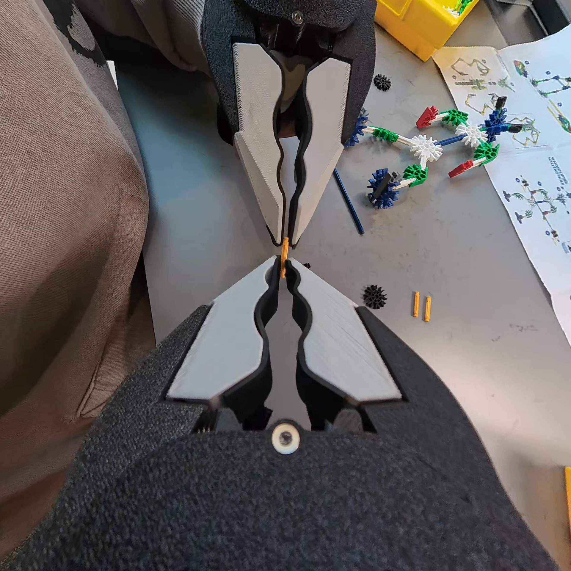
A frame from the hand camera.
foreground pick, the spot at x=401, y=391 vs the spot at x=178, y=509 ... The spot at x=178, y=509
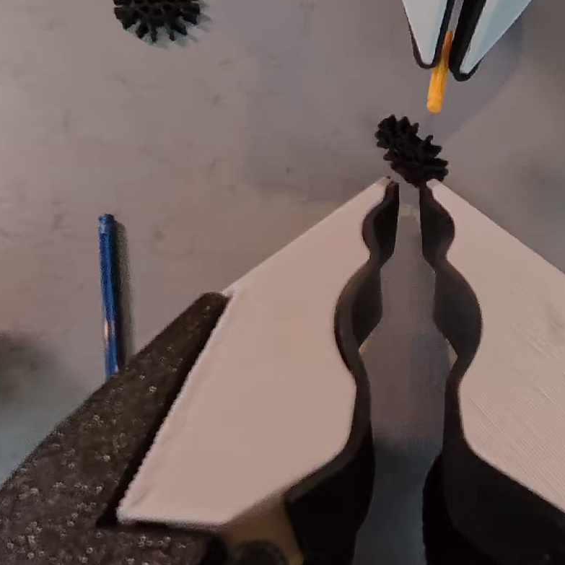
foreground pick, the spot at x=203, y=181 vs the spot at x=3, y=495 ... The spot at x=3, y=495
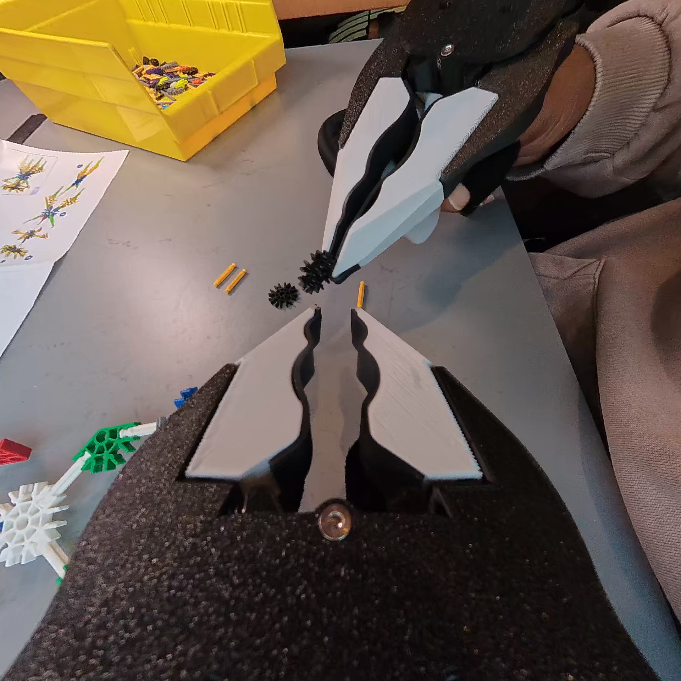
foreground pick, the spot at x=236, y=512 vs the spot at x=285, y=222 ... The spot at x=236, y=512
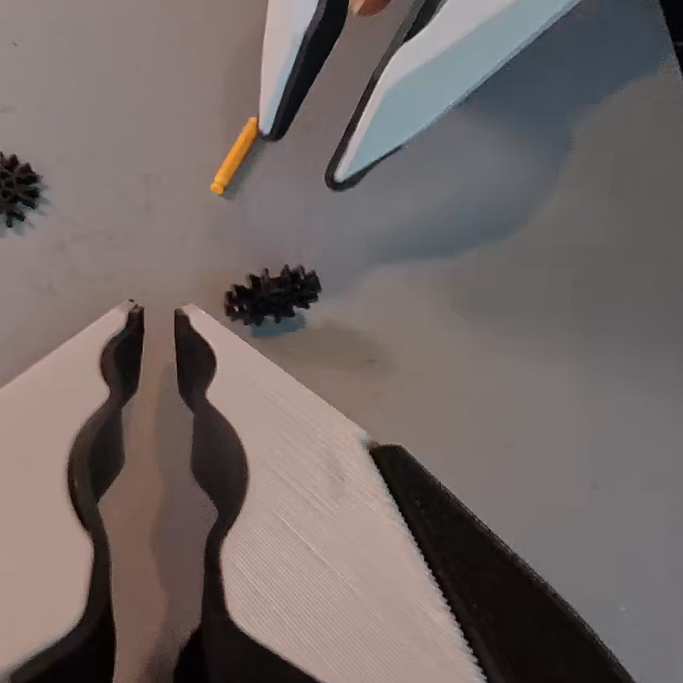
foreground pick, the spot at x=184, y=526 vs the spot at x=264, y=527 ... The spot at x=264, y=527
